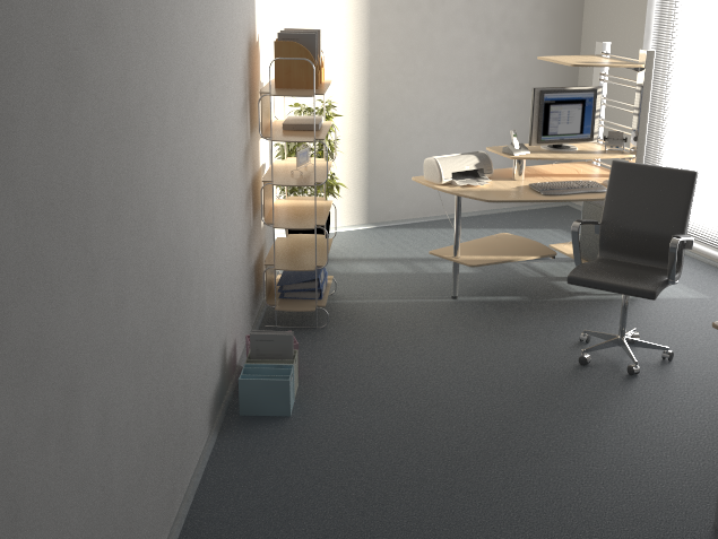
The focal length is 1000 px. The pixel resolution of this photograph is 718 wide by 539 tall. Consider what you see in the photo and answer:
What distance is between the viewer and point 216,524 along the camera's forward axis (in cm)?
400

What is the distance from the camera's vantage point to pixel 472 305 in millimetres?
6350

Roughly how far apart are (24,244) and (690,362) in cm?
412

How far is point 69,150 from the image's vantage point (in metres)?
2.70

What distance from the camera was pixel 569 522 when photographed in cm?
399

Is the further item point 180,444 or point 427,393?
point 427,393

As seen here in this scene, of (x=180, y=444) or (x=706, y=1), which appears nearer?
(x=180, y=444)

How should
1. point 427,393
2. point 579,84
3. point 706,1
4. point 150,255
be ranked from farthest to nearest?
point 579,84, point 706,1, point 427,393, point 150,255

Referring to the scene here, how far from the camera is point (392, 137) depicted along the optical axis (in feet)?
25.8

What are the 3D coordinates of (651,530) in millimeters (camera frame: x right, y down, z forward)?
(1175, 1050, 3926)

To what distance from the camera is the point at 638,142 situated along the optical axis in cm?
652

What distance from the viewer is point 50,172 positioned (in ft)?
8.41

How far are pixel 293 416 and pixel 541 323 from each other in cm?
188

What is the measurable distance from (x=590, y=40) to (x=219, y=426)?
16.5ft

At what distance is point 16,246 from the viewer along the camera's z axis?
2354 mm

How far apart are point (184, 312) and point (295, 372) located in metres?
1.12

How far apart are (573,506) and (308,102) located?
426cm

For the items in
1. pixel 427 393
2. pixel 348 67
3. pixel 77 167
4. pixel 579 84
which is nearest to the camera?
pixel 77 167

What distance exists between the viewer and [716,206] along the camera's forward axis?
23.6 feet

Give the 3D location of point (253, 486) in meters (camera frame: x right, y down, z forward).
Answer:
(-0.44, 0.92, 4.28)

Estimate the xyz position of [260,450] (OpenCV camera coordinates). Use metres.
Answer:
(-0.44, 0.82, 4.58)

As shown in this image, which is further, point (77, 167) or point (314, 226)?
point (314, 226)

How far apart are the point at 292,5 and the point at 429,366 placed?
3.12m
